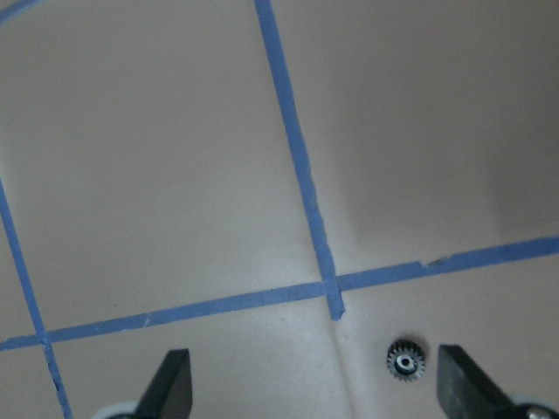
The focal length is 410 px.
Estimate the real-world distance between the point at 4,172 and the point at 106,228. Give it in cm.

10.1cm

Give the pixel coordinates of the gear. If something is missing from the image, reply "absent".

405,360

Could you estimate how far the point at 321,242 is from the camera in cm?

24.9cm

